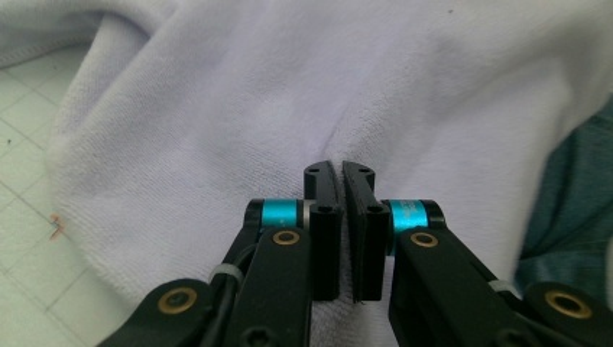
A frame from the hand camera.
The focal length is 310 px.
How far into the scene is the towel at pixel (289,87), counting from the camera? A rough figure will do. Reply in plain English.
Answer:
I'd estimate 15 cm.
depth from camera for pixel (20,177)
A rough figure will do. Reply in plain English.
Answer:
The camera is 13 cm from pixel (20,177).
Of pixel (378,246) and pixel (83,208), which lies nearer to the camera? Reply in plain English.
Answer:
Pixel (378,246), I think.
Depth to pixel (422,116), please. A rough figure will do. Reply in plain English.
Answer:
Pixel (422,116) sits about 14 cm away.
